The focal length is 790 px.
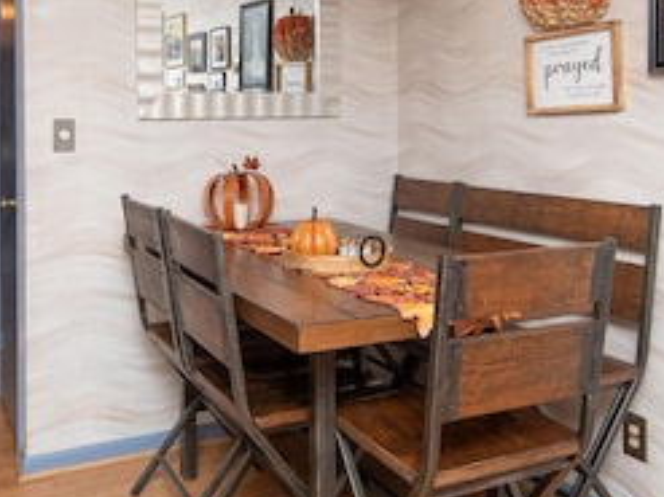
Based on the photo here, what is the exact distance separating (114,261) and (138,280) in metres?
0.46

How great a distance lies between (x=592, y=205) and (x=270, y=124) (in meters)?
1.30

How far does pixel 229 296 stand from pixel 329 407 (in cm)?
35

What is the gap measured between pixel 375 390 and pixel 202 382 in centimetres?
49

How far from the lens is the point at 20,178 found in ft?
9.06

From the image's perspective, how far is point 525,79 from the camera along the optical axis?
8.84 ft

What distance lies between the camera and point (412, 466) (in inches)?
70.2

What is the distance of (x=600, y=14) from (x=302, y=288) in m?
1.28

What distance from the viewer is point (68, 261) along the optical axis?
283cm

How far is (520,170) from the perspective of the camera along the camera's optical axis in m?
2.77

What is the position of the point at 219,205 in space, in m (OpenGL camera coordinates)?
(-0.42, 0.17, -2.91)

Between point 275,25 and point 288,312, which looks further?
point 275,25

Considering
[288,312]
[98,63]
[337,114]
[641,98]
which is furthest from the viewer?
[337,114]

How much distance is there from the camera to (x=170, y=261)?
2107mm

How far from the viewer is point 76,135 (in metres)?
2.76

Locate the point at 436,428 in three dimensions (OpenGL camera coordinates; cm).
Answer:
(20, -34, -165)

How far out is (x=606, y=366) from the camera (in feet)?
7.52

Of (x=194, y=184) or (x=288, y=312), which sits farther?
(x=194, y=184)

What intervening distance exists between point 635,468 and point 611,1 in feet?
4.53

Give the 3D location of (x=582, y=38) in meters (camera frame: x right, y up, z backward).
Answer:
(0.78, 0.67, -2.47)

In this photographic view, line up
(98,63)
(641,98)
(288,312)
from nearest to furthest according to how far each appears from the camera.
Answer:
(288,312) < (641,98) < (98,63)

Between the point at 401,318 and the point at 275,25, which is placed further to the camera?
the point at 275,25

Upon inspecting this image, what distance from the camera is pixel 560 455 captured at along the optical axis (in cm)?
189
